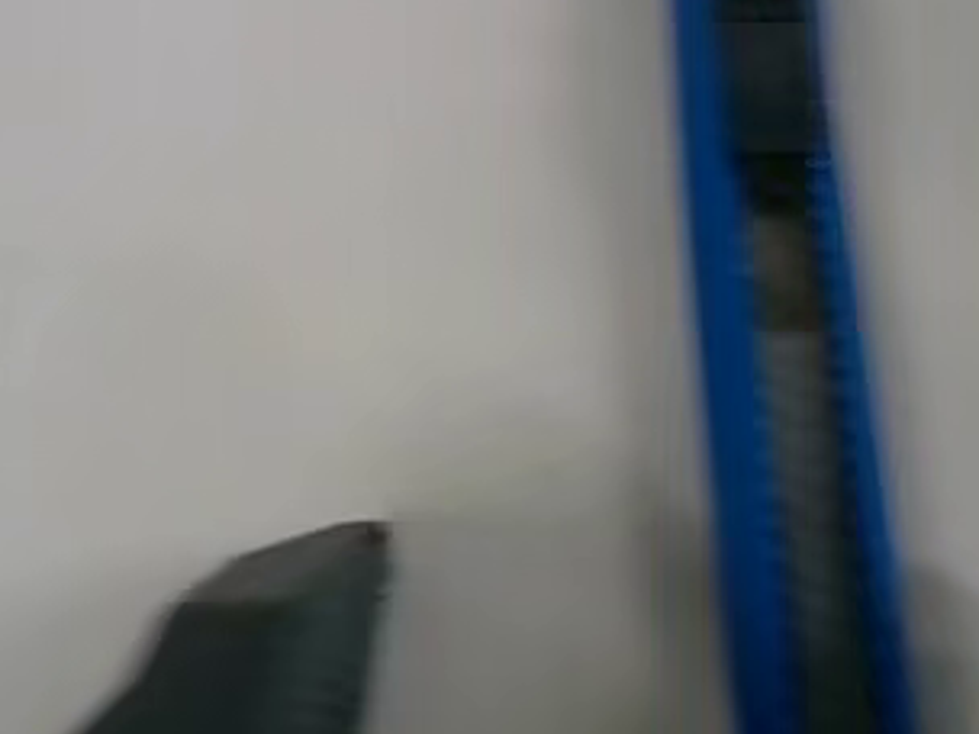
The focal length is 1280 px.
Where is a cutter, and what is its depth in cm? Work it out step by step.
Pixel: (784, 410)
Opposite edges: (706, 411), (872, 391)
Size in the image = sqrt((872 - 706)^2 + (411 - 391)^2) = 167 px
Real size ≈ 1.5 cm
Distance = focal length * real size / size in the image = 1280 * 1.5 / 167 = 11.5 cm
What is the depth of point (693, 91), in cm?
12.0
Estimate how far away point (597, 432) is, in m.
0.12
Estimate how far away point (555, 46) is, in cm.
13.4
